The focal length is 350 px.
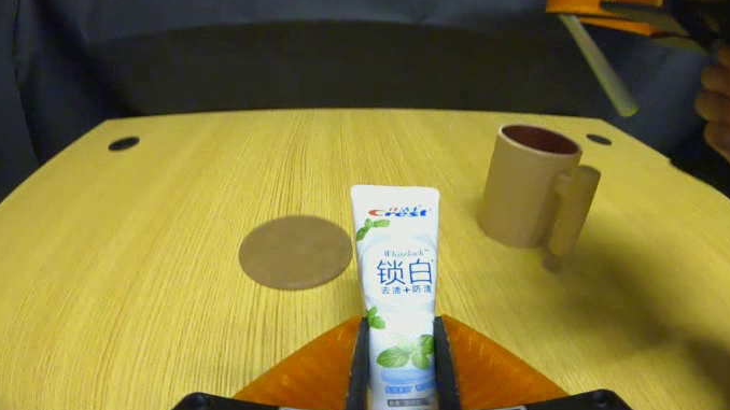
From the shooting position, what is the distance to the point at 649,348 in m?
0.158

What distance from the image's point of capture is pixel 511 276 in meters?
0.237

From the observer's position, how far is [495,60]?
54.1cm

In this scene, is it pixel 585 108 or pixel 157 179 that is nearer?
pixel 157 179

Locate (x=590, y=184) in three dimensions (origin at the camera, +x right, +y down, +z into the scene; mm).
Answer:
(147, -13, 187)

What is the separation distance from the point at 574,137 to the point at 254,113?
0.579 meters

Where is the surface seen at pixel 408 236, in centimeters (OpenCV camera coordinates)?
(1.7, 1.4, 13.2)

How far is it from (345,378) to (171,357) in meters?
0.139

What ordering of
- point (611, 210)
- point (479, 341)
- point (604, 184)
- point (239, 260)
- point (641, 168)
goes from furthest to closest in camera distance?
point (641, 168), point (604, 184), point (611, 210), point (239, 260), point (479, 341)

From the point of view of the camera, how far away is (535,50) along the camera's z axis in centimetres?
52.9

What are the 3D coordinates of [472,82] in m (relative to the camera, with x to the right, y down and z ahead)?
(0.193, -0.255, 0.565)

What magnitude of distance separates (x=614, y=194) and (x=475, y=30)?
0.394 m

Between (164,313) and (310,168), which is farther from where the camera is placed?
(310,168)

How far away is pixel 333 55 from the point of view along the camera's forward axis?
517 mm

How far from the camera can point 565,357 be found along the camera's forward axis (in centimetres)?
16.9

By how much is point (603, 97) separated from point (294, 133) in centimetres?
66.9

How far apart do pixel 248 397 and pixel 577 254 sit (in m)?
0.281

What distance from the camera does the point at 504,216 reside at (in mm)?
257

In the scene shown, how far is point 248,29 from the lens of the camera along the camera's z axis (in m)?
0.466

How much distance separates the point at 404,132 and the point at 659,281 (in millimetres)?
399

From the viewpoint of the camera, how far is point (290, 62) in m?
0.516

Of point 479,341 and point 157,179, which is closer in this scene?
point 479,341

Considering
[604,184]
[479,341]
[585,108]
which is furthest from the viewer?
[585,108]
